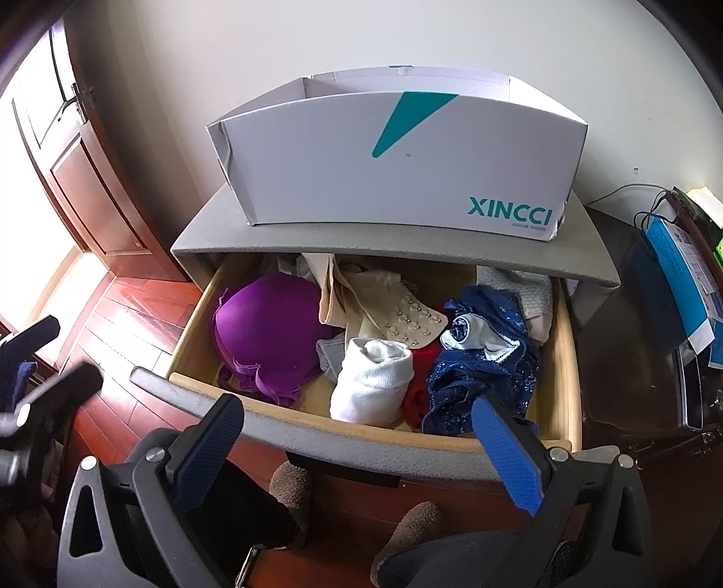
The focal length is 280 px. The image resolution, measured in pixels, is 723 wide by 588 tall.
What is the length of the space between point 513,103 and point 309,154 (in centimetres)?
15.4

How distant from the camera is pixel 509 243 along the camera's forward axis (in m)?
0.205

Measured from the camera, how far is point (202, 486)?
67 millimetres

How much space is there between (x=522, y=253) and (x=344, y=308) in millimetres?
176

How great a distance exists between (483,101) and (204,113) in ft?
2.616

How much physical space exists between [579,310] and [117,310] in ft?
5.904

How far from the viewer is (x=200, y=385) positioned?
0.244 meters

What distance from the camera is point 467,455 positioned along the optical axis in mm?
148

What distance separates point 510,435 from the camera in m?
0.076

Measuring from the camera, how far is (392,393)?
22.3 cm

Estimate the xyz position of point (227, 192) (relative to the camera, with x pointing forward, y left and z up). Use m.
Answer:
(0.330, 0.177, 0.165)

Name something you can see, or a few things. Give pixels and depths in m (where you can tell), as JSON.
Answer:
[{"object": "purple bra", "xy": [267, 329], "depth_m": 0.277}, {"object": "open white XINCCI box", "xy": [398, 177], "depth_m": 0.191}, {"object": "wooden door", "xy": [76, 172]}, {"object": "blue box", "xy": [682, 276]}, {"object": "dark side table", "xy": [633, 362]}]

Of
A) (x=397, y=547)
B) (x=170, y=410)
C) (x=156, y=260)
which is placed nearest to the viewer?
(x=397, y=547)

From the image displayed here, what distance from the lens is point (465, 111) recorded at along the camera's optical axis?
133mm

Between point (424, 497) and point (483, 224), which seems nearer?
point (483, 224)

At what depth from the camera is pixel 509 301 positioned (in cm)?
24.0

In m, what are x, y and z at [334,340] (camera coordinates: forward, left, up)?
(0.289, 0.022, -0.029)

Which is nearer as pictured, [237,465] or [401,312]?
[401,312]
